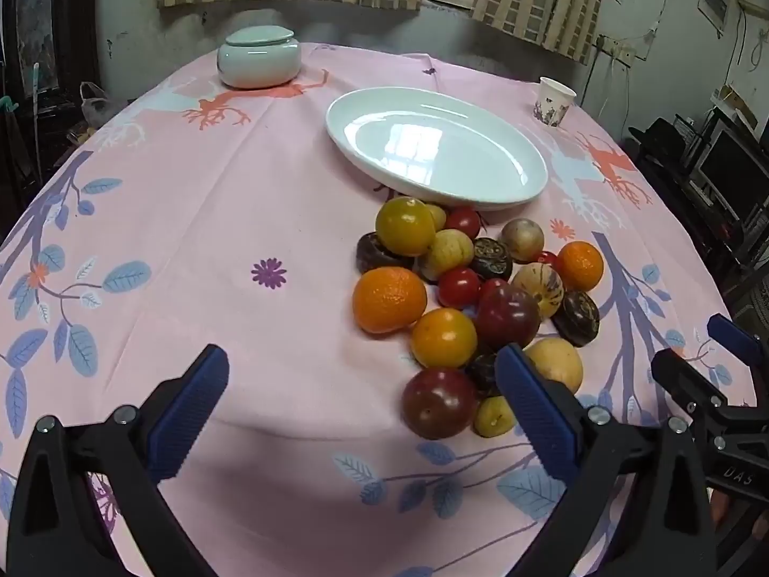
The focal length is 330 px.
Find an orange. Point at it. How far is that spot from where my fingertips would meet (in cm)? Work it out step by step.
Where the fingertips would meet: pixel (359, 337), depth ≈ 13.1 cm
Orange: pixel (388, 297), depth ≈ 18.1 cm
Forward = object depth - fingertip depth = 18.1 - 13.1 = 5.0 cm
Right of the fingertips ≈ 1.6 cm
Down from the fingertips ≈ -1.0 cm
Distance = √(forward² + right² + down²) = √(5.0² + 1.6² + (-1.0)²) = 5.3 cm
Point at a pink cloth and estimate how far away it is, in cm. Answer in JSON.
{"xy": [214, 215], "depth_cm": 25.1}
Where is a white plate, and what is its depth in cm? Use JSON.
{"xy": [430, 145], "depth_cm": 36.0}
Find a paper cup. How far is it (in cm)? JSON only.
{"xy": [554, 99], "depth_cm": 44.4}
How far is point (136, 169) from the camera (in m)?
0.271
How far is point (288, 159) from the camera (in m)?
0.314
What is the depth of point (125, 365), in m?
0.155
